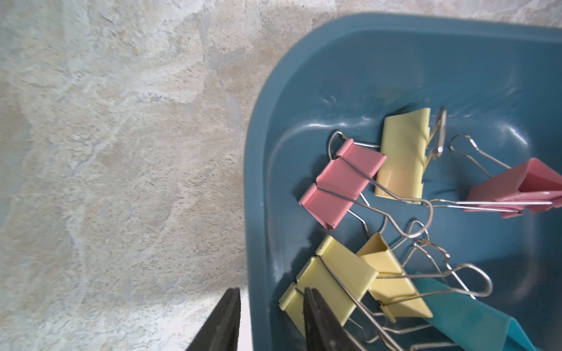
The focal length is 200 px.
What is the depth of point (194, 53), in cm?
11.2
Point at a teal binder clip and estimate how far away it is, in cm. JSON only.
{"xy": [481, 328], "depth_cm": 10.1}
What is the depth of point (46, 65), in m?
0.099
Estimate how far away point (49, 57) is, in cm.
9.9
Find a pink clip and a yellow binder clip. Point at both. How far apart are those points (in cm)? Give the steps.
Pink clip: at (340, 179), depth ≈ 11.5 cm
Yellow binder clip: at (407, 134), depth ≈ 11.3 cm
Difference across the image ≈ 4.5 cm
Depth difference = 11.5 - 11.3 = 0.2 cm
Straight-line distance = √(difference across the image² + depth difference²) = √(4.5² + 0.2²) = 4.5 cm
